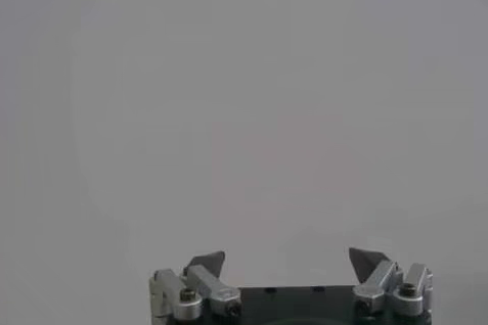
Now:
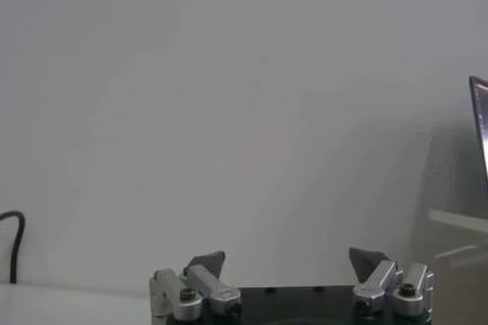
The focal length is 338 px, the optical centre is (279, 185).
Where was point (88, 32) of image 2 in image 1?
[117, 178]
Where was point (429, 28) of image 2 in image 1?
out of view
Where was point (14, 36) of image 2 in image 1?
[40, 185]
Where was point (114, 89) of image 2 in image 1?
[137, 243]
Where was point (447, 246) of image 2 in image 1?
out of view
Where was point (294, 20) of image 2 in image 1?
[357, 159]
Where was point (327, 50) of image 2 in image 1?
[399, 192]
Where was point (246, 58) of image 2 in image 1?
[296, 205]
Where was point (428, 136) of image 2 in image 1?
out of view
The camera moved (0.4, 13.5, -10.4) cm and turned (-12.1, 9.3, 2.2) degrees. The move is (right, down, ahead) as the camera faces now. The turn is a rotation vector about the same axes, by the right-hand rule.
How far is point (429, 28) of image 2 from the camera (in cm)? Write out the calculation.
Match in image 1: out of view, so can't triangulate
Depth ≈ 61.5 cm
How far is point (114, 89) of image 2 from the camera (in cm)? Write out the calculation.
Match in image 1: (137, 243)
Lens distortion: small
Corrected for the turn = (137, 243) rotated by (12.1, -9.3, -2.2) degrees = (71, 180)
Parallax in y = 180 - 89 = 91 px
Pixels from centre = 180 - 185 = -5 px
Depth = (focal length × move down - pixels from centre × move ahead) / parallax = (338 × 13.5 - (-5) × (-10.4)) / 91 = (4563 - 52) / 91 = 4511 / 91 = 49.6 cm
